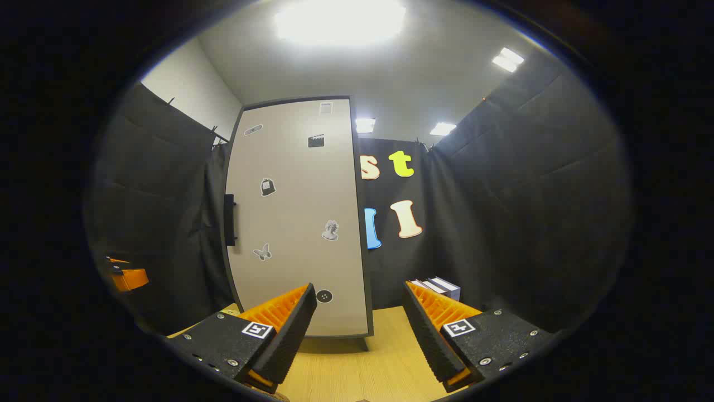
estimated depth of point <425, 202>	1.101 m
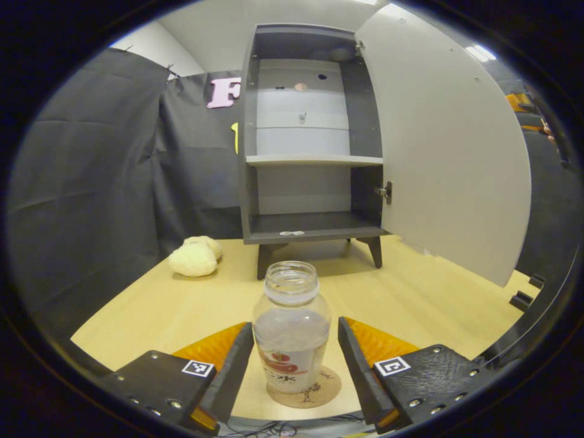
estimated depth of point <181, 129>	1.030 m
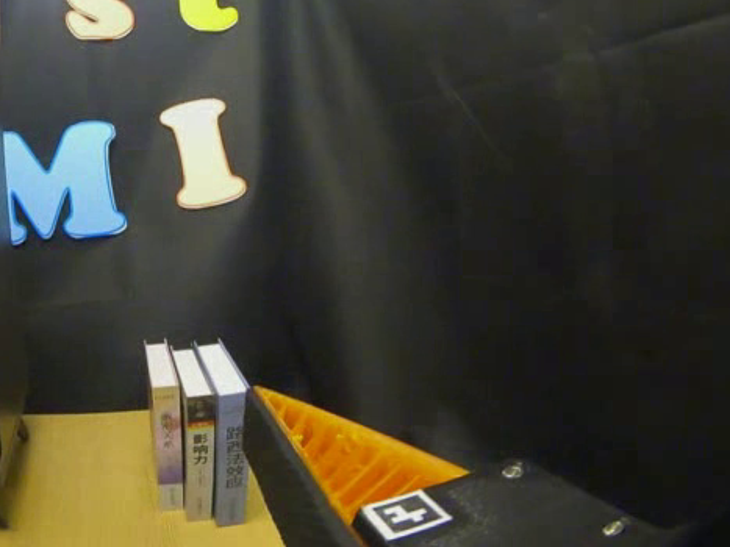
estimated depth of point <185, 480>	0.539 m
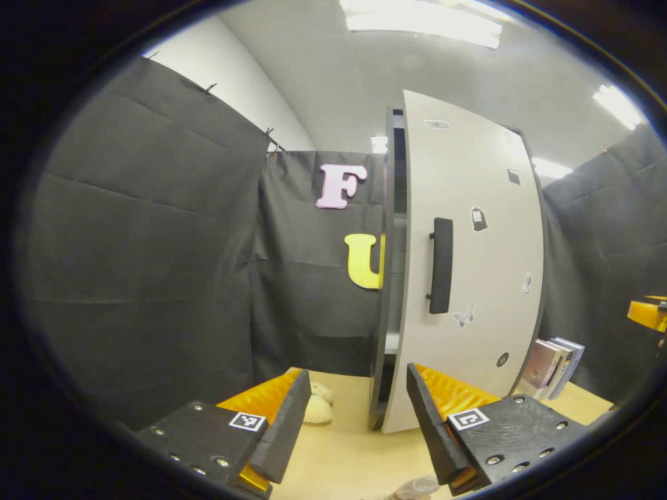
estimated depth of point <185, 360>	0.692 m
